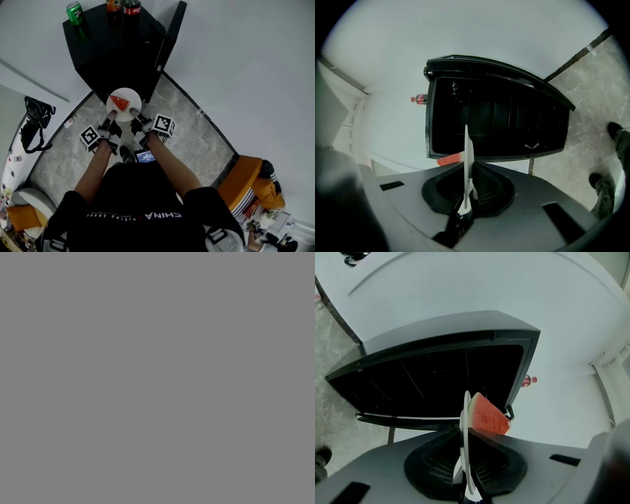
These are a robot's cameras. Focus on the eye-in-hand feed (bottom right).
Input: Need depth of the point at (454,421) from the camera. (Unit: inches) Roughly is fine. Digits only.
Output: 17
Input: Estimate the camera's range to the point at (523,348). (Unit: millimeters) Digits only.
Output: 213
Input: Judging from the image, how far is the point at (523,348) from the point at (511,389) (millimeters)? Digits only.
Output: 149
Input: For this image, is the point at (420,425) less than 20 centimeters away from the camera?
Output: No.
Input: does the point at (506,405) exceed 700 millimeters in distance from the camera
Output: No.
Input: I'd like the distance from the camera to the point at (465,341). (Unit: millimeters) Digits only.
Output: 196
